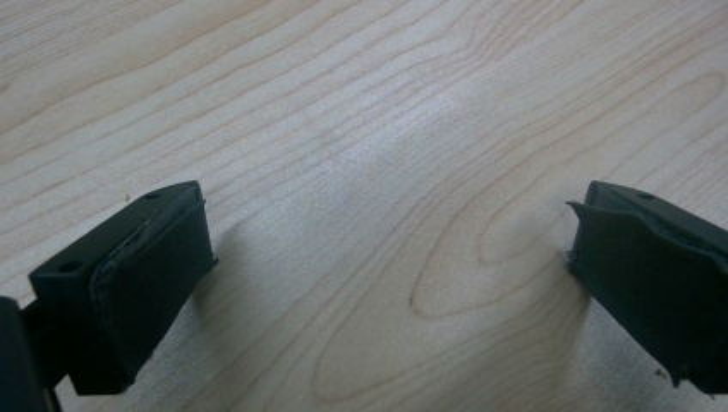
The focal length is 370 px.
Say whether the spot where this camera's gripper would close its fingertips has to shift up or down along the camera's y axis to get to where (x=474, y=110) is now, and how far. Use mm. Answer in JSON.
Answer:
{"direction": "up", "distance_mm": 30}

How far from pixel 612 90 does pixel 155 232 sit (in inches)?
5.07

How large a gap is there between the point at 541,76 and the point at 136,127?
0.404 feet

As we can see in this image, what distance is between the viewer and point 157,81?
0.11 metres

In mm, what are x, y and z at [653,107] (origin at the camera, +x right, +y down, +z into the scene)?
(87, -30, 111)

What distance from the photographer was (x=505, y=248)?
0.314ft

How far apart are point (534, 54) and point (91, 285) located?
0.13m

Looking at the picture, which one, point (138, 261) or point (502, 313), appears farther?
point (502, 313)

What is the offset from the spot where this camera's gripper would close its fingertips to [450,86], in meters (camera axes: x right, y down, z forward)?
(0.016, -0.038, 0.002)

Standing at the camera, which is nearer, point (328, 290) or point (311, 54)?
point (328, 290)

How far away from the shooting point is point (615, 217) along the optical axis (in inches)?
2.82

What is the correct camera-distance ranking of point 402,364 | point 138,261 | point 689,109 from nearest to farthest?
1. point 138,261
2. point 402,364
3. point 689,109

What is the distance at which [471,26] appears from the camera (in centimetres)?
12.2

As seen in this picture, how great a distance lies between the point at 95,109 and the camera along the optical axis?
0.11m

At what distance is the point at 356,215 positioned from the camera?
99 millimetres

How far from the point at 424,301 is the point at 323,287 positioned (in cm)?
2.5

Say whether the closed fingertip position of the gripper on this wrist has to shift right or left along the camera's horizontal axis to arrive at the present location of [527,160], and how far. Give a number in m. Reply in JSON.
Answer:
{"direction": "right", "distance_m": 0.036}

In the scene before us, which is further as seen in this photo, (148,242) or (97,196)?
(97,196)

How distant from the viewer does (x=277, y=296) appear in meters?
0.09

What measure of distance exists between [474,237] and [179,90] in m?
0.10

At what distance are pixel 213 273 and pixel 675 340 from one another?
96mm

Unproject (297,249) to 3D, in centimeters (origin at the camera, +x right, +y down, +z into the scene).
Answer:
(-1.7, 1.1, 9.6)

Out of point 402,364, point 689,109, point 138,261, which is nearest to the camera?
point 138,261

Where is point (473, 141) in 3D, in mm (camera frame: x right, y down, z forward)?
(31, -19, 107)

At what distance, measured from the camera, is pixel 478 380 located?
0.09m

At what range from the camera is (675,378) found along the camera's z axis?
0.208ft

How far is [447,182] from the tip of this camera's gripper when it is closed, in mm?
18
